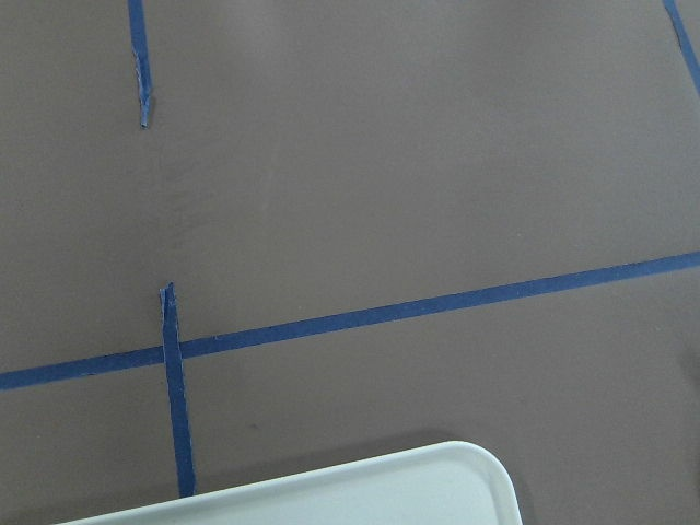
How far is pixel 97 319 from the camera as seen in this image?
0.994 ft

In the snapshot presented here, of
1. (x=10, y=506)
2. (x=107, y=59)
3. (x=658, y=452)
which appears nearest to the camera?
(x=10, y=506)

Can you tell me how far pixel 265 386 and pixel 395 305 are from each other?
3.69 inches

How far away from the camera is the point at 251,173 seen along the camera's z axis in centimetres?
33.2

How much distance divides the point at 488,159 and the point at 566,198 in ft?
0.195

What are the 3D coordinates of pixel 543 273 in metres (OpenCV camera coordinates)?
(0.127, 0.006, 0.335)

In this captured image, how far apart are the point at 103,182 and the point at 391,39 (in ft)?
0.719

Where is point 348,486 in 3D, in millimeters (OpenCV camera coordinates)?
(-1, 127, 292)

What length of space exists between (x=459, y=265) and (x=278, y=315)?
0.121 m

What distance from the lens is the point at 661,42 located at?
1.265ft

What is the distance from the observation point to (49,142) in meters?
0.325

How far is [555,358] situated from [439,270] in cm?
9.1

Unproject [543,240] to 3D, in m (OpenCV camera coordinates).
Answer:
(0.129, -0.017, 0.340)

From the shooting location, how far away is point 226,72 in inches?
13.65

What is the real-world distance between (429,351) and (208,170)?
183 millimetres

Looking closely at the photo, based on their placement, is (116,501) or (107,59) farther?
(107,59)

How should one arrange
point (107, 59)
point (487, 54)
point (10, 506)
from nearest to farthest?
point (10, 506) → point (107, 59) → point (487, 54)

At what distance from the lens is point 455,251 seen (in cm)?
33.3

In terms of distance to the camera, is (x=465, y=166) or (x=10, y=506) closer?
(x=10, y=506)

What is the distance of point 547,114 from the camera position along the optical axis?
0.362 meters

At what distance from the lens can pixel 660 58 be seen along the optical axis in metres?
0.382

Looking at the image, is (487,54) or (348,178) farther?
(487,54)

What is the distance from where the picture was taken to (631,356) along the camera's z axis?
32.8cm
